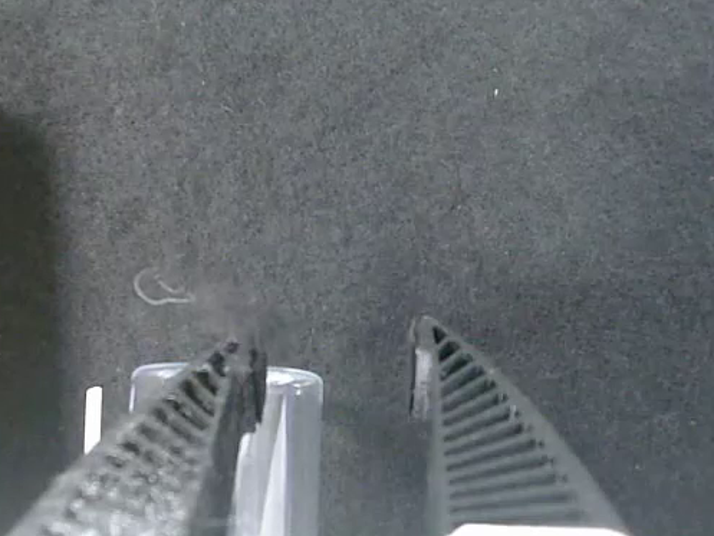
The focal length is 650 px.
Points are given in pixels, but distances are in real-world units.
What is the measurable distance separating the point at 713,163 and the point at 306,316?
0.112 meters

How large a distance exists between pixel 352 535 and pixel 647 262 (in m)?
0.099

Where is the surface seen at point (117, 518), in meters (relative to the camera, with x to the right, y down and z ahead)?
(-0.031, 0.032, 0.084)

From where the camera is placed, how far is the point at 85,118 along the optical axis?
0.182 m

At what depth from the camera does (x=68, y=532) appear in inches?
3.21

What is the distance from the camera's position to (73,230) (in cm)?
17.5

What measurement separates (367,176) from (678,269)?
8.2 centimetres

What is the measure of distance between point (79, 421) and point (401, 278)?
9.0 cm

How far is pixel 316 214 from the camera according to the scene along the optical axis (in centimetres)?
17.3

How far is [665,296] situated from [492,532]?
4.24 inches

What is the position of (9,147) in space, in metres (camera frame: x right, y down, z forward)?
(-0.098, -0.034, 0.181)

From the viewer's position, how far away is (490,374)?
11.6cm

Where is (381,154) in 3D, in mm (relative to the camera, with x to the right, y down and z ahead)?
(7, -31, 177)

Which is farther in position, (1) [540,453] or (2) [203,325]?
(2) [203,325]

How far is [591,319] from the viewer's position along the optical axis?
16.5cm

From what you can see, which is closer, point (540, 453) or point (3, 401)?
point (540, 453)

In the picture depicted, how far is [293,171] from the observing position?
176mm

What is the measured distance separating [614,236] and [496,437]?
0.088 m

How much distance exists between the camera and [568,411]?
161mm

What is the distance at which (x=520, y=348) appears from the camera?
16.4cm
